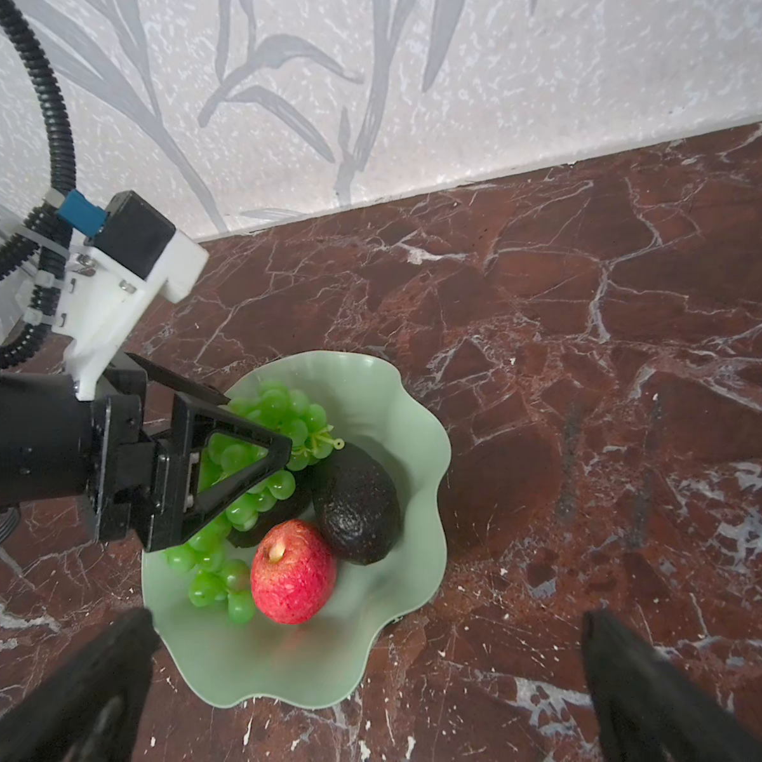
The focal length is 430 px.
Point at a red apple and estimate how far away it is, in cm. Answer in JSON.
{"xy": [293, 572], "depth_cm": 27.4}
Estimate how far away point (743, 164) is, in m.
0.385
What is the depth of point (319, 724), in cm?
27.1
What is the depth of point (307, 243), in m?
0.545
